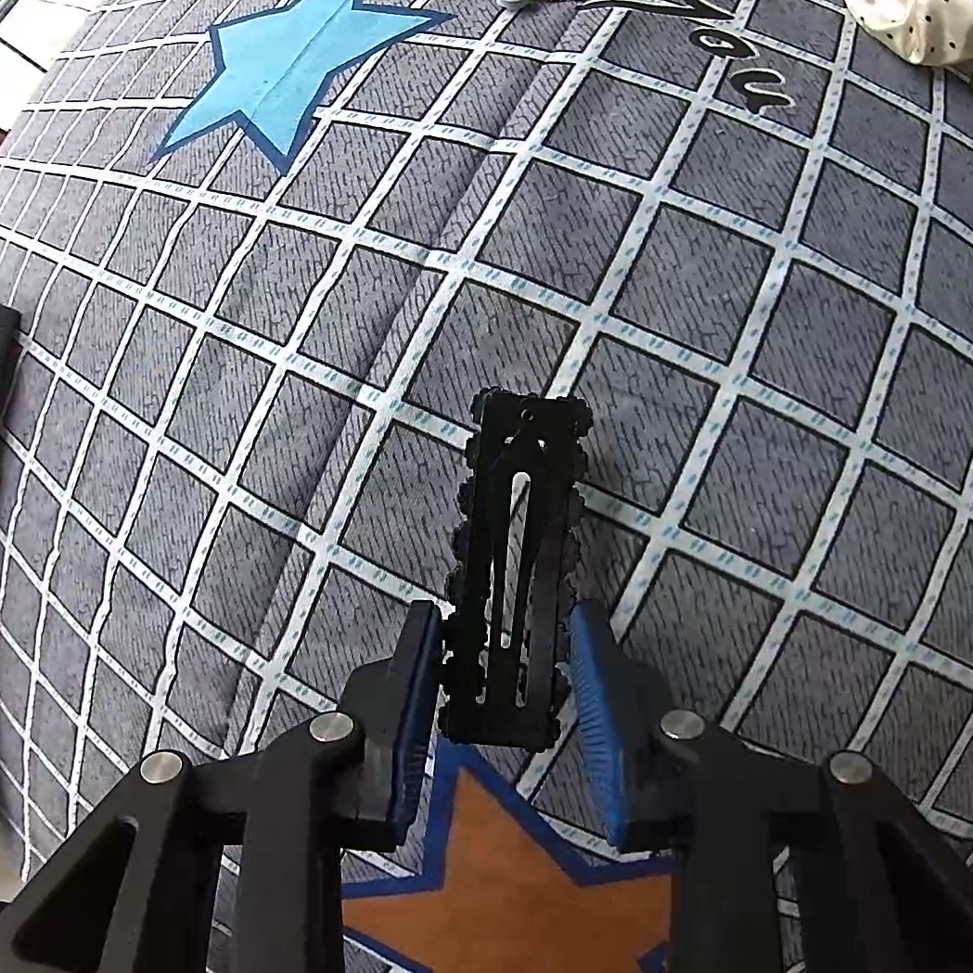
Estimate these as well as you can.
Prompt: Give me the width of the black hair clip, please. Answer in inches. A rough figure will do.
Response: 1 inch

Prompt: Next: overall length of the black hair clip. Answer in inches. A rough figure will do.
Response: 3 inches

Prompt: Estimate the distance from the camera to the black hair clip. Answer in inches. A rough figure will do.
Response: 5 inches

